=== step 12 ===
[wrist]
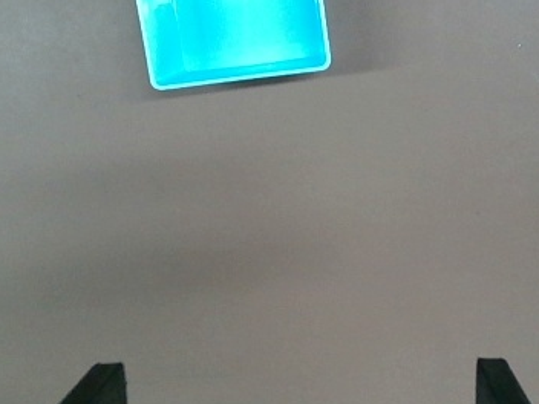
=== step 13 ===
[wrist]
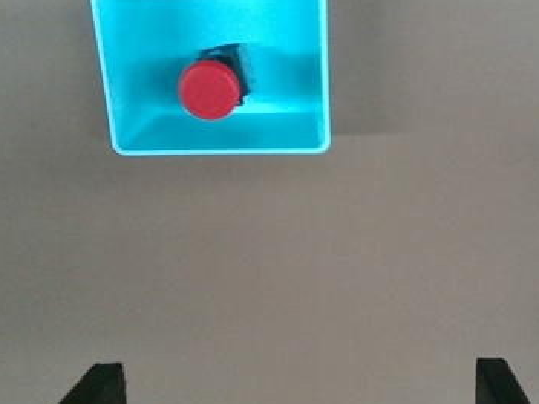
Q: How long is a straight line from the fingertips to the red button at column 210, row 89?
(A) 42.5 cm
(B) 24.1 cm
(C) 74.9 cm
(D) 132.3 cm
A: B
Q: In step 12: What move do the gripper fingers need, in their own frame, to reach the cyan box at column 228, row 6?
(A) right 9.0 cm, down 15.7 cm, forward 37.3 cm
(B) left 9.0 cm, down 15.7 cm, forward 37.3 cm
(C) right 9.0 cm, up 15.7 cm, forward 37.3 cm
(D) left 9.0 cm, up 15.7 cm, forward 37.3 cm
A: D
